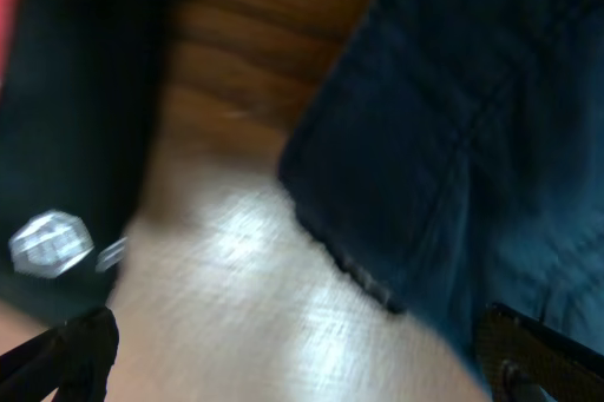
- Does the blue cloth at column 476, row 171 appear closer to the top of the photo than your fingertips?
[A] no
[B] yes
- B
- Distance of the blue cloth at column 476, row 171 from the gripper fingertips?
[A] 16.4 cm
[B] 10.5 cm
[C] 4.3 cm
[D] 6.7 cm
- D
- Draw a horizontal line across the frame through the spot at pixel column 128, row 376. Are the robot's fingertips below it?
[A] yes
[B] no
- B
